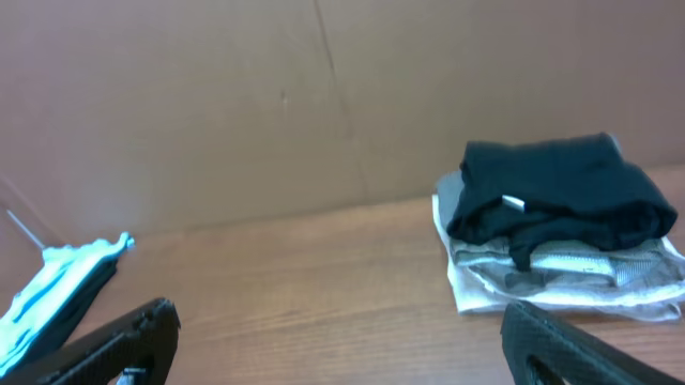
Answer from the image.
Point x=43, y=35 lies at roughly 0.604m from the camera.
Point x=577, y=144 lies at roughly 0.462m from the camera.
Point x=412, y=298 lies at roughly 0.490m from the camera.
